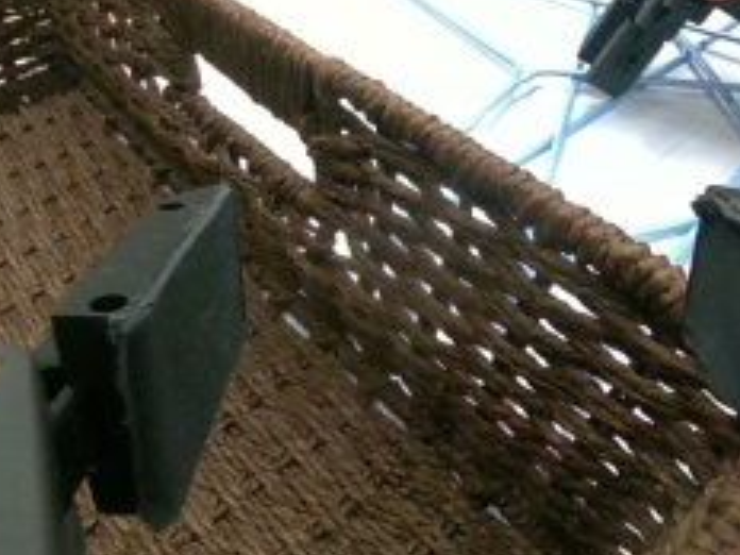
**How far off is the surface at <285, 116> from whoever took this picture?**
approximately 21.4 cm

**the surface at <106, 212> further from lens than the surface at <569, 253>**
yes

**The surface at <4, 393> to the surface at <569, 253>, how far?**
approximately 10.8 cm

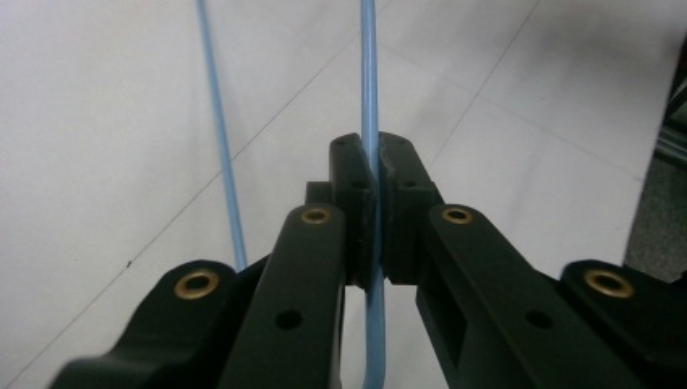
**How far off is the surface at <524, 85> from whoever took this picture?**
approximately 23.2 cm

**the surface at <57, 329> further from lens than the surface at <145, 88>**
no

**The surface at <185, 123> to the surface at <57, 329>, how far?**
approximately 11.6 cm

